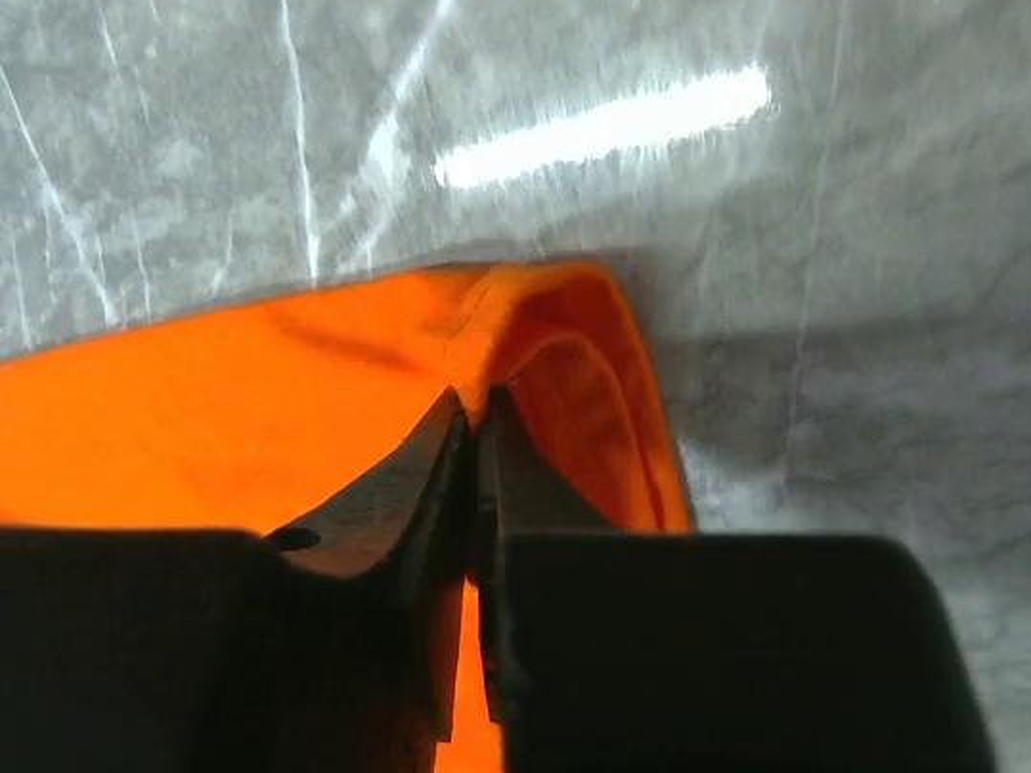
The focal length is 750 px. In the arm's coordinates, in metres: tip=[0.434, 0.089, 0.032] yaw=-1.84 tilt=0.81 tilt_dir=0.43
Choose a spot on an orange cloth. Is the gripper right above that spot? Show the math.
Orange cloth: pixel (232, 418)
Where the gripper would land: (523, 377)
Offset right in the picture ≈ -0.100 m
Offset up in the picture ≈ -0.034 m
Picture right, in the arm's axes = (cos(yaw), sin(yaw)) = (cos(-1.84), sin(-1.84)) = (-0.266, -0.964)
Picture up, in the arm's axes = (-sin(yaw), cos(yaw)) = (0.964, -0.266)
Move = offset right × picture right + offset up × picture up = -0.100 × (-0.266, -0.964) + (-0.034) × (0.964, -0.266) = (-0.006, 0.105) m
New position = tip + move = (0.434, 0.089) + (-0.006, 0.105) = (0.428, 0.194) m
Length of the move = √((-0.006)² + 0.105²) = 0.105 m
Lined up (within 0.02 m)? 0.105 ≥ 0.02, so no
